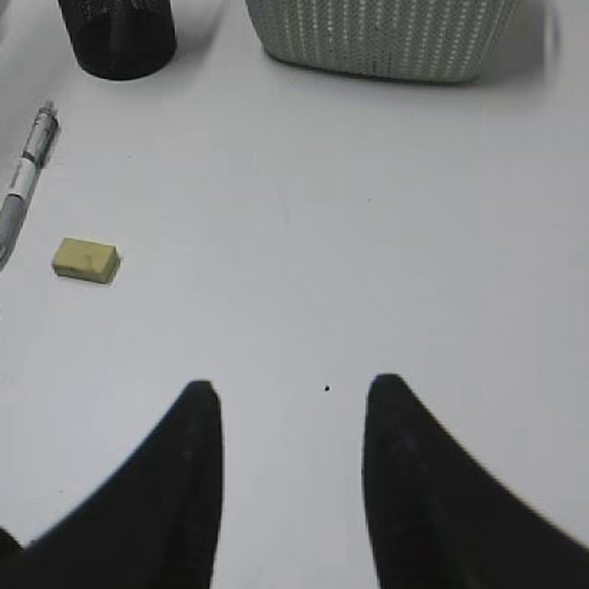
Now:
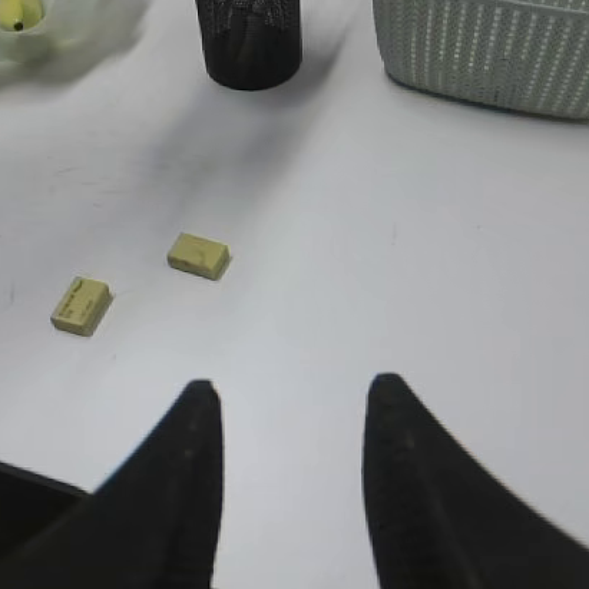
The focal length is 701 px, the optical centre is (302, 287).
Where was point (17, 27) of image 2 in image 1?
out of view
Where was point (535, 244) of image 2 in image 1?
[423, 212]
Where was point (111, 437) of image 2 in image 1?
[9, 462]
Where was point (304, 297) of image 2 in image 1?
[200, 291]
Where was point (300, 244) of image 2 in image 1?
[191, 236]
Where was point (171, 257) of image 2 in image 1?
[56, 264]
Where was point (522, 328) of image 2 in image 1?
[416, 298]
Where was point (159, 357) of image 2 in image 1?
[54, 371]
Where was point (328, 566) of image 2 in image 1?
[245, 560]
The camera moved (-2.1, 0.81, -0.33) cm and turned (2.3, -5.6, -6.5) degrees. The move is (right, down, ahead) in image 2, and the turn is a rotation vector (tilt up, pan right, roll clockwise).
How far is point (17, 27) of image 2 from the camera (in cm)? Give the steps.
Match in image 1: out of view, so can't triangulate
Depth ≈ 51.3 cm
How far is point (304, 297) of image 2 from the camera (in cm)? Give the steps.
Match in image 1: (200, 291)
Lens distortion: small
Corrected for the turn = (200, 291) rotated by (-2.3, 5.6, 6.5) degrees = (268, 311)
Parallax in x = 268 - 304 = -36 px
Pixels from centre = 268 - 302 = -34 px
Depth = (focal length * move right - pixels from centre * move ahead) / parallax = (701 * (-2.1) - (-34) * (-0.33)) / (-36) = (-1472.1 - 11.22) / (-36) = -1483.32 / (-36) = 41.2 cm
